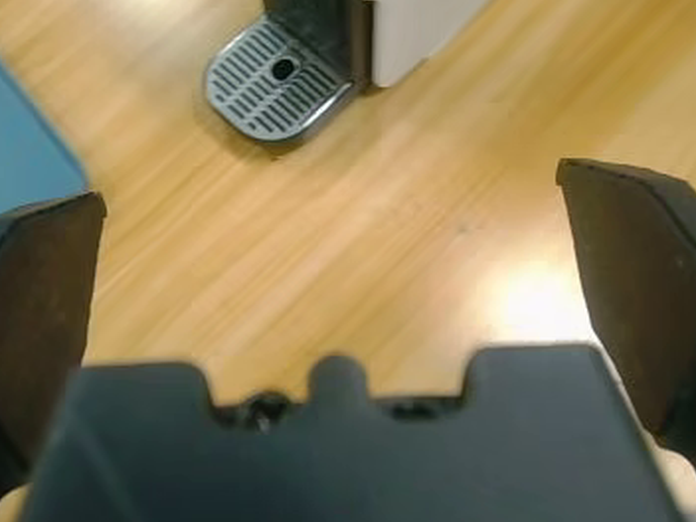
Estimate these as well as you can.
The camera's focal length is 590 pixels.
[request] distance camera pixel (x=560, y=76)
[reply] 16.1 inches
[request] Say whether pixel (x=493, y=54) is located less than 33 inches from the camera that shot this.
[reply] yes
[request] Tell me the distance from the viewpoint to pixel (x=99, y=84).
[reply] 16.2 inches
